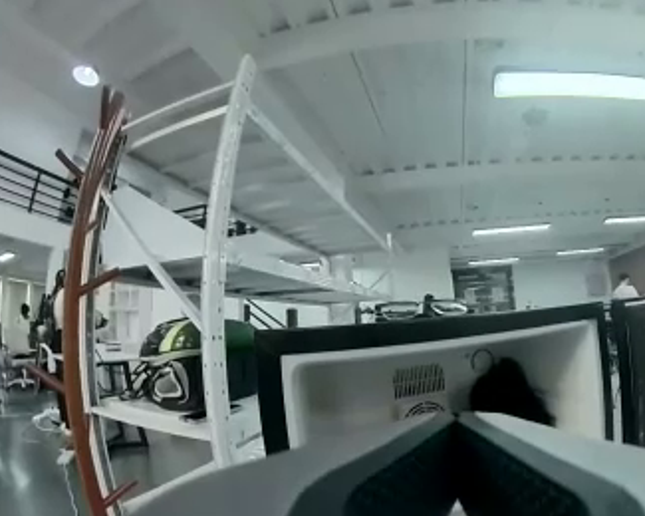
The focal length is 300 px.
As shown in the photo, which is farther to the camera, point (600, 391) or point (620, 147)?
point (620, 147)

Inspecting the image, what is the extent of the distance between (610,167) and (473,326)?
3.74 m

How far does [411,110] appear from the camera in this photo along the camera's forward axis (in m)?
2.22

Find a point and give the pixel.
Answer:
(457, 419)

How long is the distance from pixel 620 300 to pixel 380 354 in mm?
301

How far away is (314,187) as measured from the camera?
1354 mm

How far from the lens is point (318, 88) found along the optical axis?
83.97 inches

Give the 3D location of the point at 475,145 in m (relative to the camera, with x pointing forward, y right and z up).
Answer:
(2.546, 1.408, 1.135)

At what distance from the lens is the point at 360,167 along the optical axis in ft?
10.80

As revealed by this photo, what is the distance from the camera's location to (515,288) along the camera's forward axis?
3672mm

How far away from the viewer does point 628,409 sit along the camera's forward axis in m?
0.20

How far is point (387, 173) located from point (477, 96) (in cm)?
148.6

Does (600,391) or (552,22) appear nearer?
(600,391)

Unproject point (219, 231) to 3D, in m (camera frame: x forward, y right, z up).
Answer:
(0.747, -0.244, 0.062)

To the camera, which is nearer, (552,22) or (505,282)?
(552,22)

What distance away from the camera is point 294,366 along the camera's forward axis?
0.850 feet

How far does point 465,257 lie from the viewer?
13.340 feet

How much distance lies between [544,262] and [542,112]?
9.862 feet
